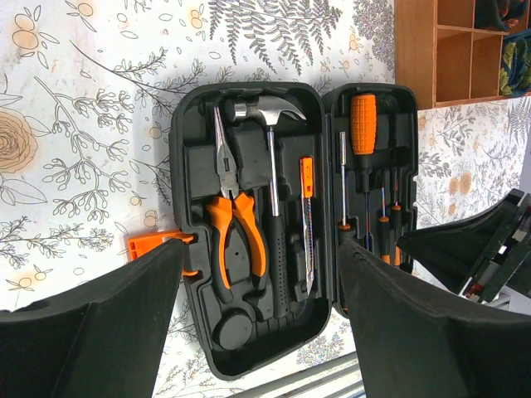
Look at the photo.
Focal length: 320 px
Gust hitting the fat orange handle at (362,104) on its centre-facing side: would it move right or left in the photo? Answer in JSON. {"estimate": "right"}
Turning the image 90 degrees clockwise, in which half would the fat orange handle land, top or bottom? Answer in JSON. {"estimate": "bottom"}
